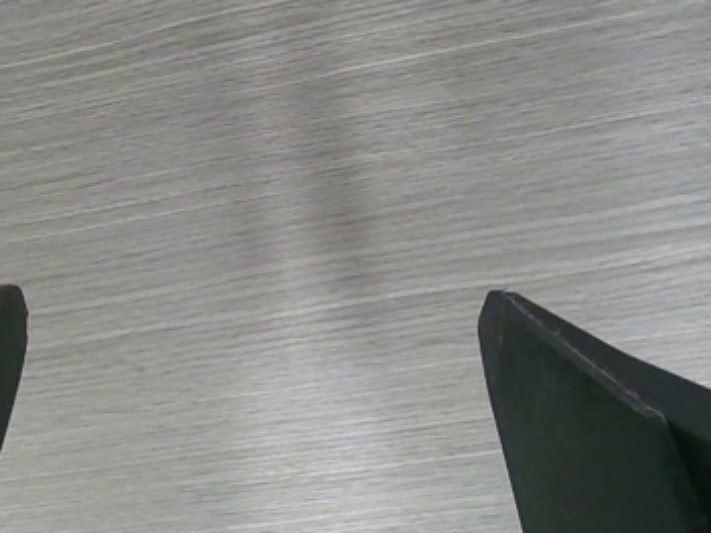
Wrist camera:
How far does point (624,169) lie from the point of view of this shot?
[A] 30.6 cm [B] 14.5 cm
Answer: [A] 30.6 cm
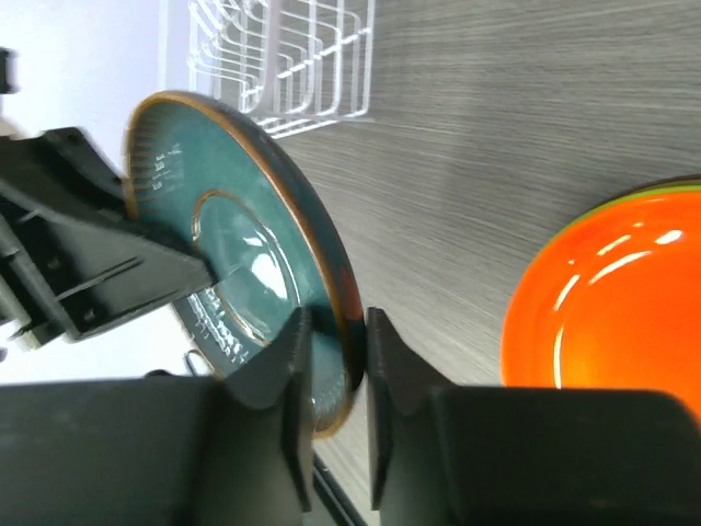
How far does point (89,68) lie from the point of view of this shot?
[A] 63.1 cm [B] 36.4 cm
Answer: [A] 63.1 cm
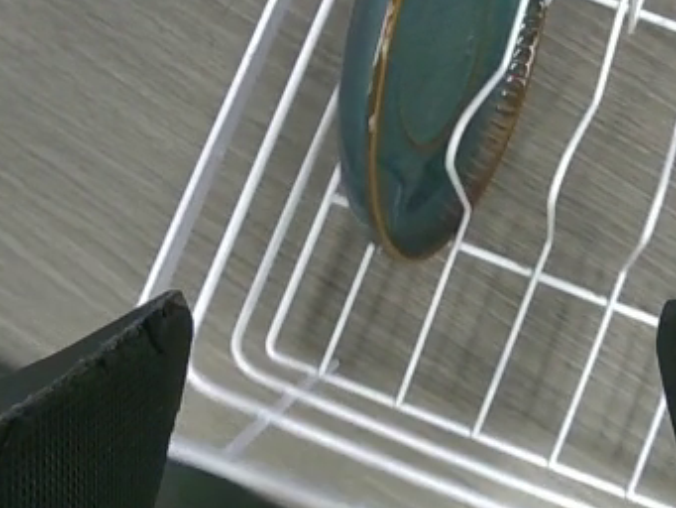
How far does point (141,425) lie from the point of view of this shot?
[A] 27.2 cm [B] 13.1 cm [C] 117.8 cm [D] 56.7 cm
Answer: [B] 13.1 cm
